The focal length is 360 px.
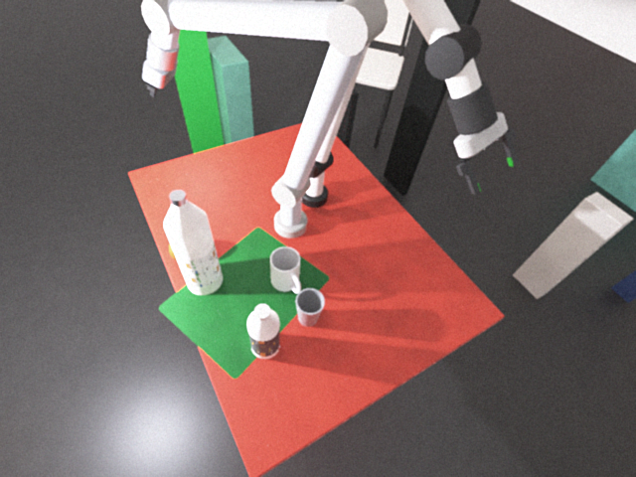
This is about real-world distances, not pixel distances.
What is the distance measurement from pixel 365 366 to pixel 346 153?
2.459 feet

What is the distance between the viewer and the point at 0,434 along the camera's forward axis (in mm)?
1326

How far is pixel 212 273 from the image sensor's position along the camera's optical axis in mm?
863

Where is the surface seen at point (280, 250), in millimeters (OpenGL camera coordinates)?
(-93, -31, -909)

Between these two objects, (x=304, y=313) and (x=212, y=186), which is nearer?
(x=304, y=313)

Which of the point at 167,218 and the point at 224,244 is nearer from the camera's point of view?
the point at 167,218

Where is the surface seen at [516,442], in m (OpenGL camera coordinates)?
(0.784, -0.808, -1.440)

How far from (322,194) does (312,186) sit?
0.175ft

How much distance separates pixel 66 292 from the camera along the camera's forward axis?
5.523 ft

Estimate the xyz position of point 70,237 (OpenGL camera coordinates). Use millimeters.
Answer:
(-1275, 8, -1872)

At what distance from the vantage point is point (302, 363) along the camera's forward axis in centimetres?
82.7

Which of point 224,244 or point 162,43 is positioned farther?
point 224,244

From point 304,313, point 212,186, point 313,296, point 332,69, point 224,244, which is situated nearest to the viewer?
point 332,69

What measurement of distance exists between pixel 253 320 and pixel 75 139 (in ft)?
7.502

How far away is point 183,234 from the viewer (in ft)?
2.375

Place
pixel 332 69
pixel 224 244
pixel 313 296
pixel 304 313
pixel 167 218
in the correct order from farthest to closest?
pixel 224 244 > pixel 313 296 > pixel 304 313 > pixel 167 218 > pixel 332 69

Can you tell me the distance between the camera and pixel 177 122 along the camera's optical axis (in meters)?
2.510

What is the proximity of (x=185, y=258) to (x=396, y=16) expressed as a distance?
2135 mm

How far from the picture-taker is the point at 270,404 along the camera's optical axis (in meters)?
0.769

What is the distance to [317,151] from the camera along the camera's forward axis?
800 mm

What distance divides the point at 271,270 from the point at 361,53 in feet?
1.695

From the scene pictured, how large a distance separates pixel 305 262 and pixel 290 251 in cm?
9.4

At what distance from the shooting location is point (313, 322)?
861mm
